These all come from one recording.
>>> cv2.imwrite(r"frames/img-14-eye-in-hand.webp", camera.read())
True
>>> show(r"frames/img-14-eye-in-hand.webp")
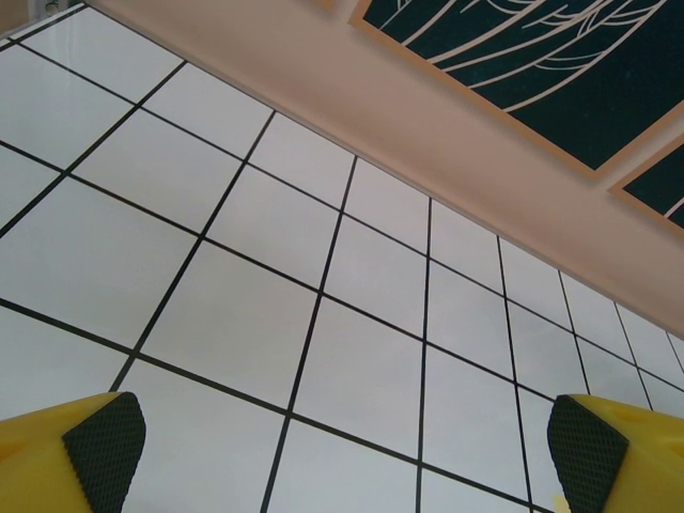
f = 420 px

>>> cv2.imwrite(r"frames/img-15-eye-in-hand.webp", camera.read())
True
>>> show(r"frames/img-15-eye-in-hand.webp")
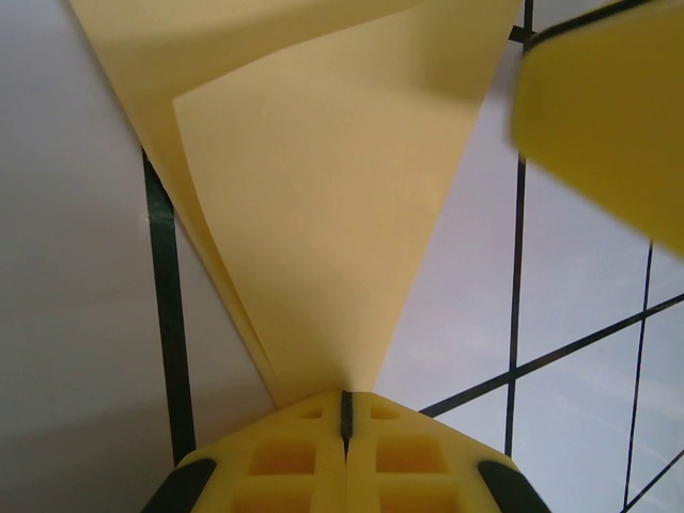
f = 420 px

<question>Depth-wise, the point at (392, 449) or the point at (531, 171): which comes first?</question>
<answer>the point at (392, 449)</answer>
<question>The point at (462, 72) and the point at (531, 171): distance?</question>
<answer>~4.0cm</answer>
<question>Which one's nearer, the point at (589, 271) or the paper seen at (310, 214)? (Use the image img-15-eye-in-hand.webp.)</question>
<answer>the paper seen at (310, 214)</answer>
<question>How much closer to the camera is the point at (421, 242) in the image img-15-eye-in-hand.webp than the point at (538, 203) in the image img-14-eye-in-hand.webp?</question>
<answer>41.7cm</answer>
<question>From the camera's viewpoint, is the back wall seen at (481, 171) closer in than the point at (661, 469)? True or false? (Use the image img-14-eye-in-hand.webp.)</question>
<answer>false</answer>
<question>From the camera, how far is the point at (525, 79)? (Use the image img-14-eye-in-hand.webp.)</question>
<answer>~42.2cm</answer>
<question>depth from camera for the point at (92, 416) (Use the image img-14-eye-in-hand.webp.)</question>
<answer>~7.8cm</answer>
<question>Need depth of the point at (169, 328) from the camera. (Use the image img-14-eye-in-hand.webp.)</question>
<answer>~26.1cm</answer>
